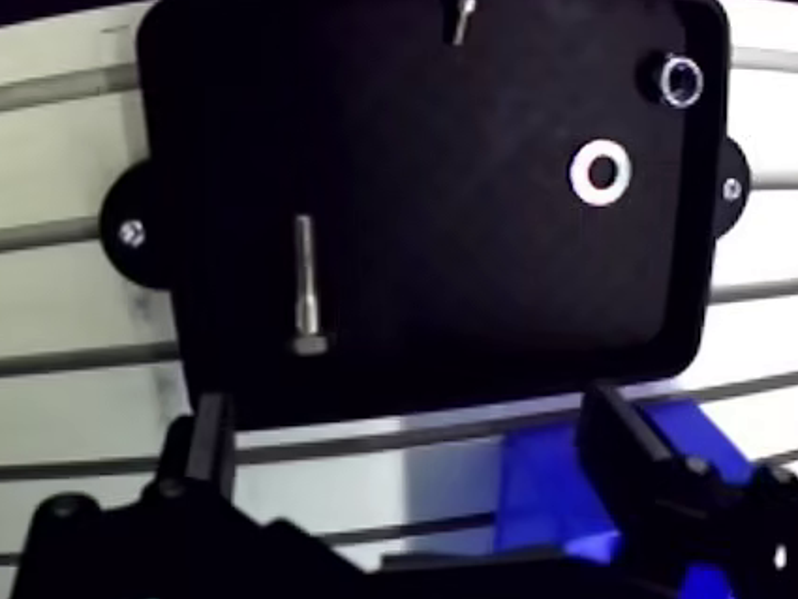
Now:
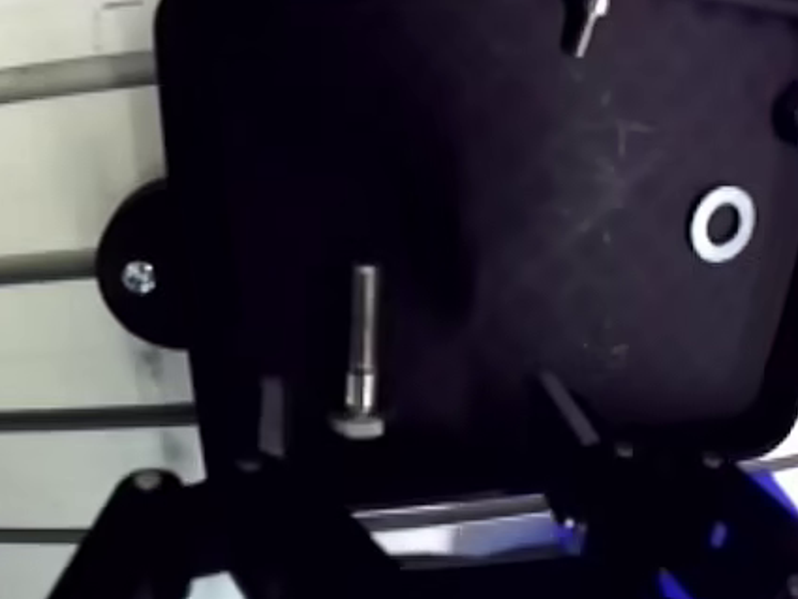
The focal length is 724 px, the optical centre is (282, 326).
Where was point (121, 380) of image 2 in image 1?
[118, 323]
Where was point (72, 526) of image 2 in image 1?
[78, 461]
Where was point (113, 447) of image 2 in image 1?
[114, 384]
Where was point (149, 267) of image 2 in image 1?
[139, 225]
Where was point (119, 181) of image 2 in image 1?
[114, 161]
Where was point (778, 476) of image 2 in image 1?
[704, 407]
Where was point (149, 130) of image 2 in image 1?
[136, 123]
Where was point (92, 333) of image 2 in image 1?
[95, 284]
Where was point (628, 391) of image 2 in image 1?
[539, 320]
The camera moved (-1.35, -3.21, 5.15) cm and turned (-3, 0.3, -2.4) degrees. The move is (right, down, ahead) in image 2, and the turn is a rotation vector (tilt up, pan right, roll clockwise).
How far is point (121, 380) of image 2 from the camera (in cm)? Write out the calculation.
Match in image 1: (118, 323)
Lens distortion: small
Without the rotation = (118, 323) rotated by (3, -0.3, 2.4) degrees = (115, 278)
Disparity in y = 278 - 380 = -102 px
Pixels from centre = 278 - 326 = -48 px
Depth = (focal length * move down - pixels from centre * move ahead) / disparity = (724 * (-3.21) - (-48) * 5.15) / (-102) = (-2324.04 - (-247.2)) / (-102) = -2076.84 / (-102) = 20.4 cm
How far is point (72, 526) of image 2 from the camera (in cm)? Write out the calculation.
Match in image 1: (78, 461)
Lens distortion: too large to triangulate
Depth by eye: about 23.6 cm
